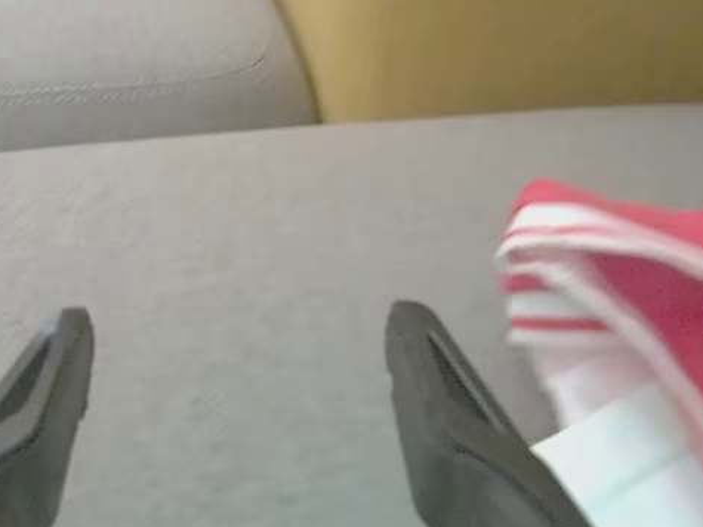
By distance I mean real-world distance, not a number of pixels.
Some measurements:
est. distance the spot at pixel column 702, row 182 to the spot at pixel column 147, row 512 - 0.266 meters
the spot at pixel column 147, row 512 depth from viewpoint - 0.174 meters
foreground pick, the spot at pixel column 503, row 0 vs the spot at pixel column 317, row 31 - the spot at pixel column 503, row 0
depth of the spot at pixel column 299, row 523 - 0.177 meters
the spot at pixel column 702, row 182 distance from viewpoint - 0.329 meters
